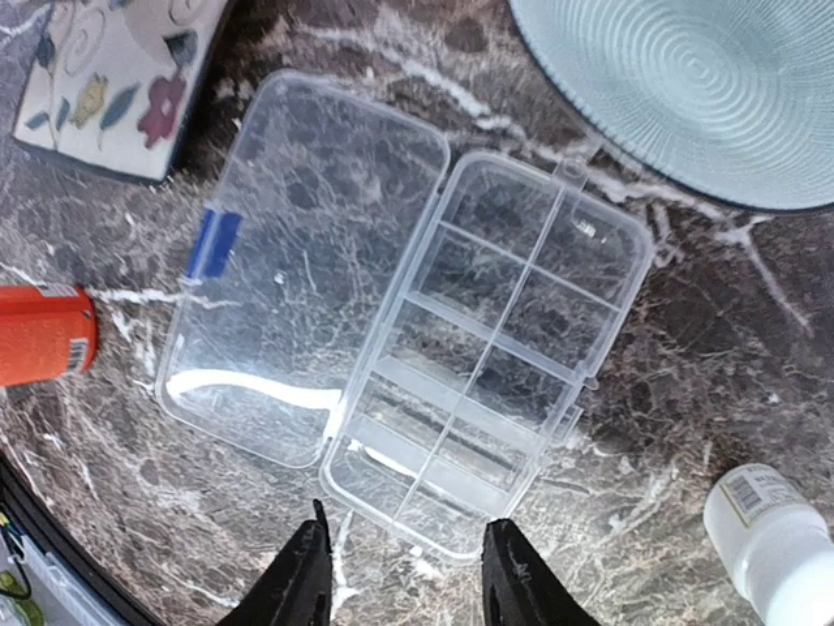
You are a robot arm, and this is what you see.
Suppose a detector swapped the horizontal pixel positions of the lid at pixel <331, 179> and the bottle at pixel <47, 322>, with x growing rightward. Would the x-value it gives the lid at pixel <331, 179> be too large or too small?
Too small.
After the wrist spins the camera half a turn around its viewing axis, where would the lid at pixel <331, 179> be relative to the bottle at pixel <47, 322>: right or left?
Left.
